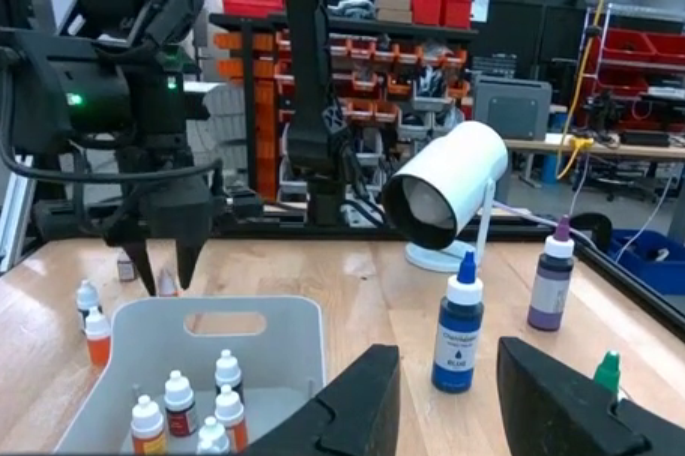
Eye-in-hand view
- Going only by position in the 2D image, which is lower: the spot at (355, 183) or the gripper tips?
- The gripper tips
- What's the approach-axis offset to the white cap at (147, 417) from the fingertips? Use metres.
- 0.143 metres
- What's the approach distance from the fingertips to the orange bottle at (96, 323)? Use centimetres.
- 24.0 centimetres
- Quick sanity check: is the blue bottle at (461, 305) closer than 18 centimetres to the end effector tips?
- No
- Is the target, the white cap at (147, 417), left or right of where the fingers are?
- Left
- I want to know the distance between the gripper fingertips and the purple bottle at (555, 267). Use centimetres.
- 37.1 centimetres
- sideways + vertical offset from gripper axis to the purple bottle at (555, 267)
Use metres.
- 0.131 metres right, 0.100 metres down
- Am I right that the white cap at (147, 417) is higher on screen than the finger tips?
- No
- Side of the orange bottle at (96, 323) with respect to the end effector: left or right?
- Left
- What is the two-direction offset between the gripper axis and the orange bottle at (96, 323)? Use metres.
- 0.247 metres left, 0.113 metres down
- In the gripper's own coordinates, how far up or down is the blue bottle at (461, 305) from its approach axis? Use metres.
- 0.092 metres down
